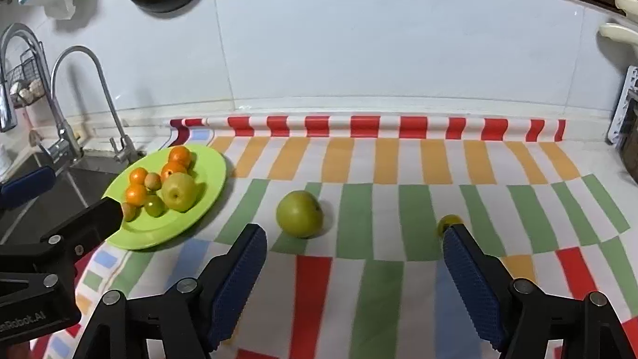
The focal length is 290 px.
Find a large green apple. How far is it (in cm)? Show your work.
Position in the image: (299, 214)
Opposite edges: (275, 214), (324, 214)
Size in pixels = 324 − 275 = 49 px
True size ≈ 4.9 cm
Depth = focal length × true size ÷ size in pixels = 290 × 4.9 ÷ 49 = 29.0 cm
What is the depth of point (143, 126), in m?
0.50
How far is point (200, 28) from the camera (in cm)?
39.7
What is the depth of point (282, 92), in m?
0.45
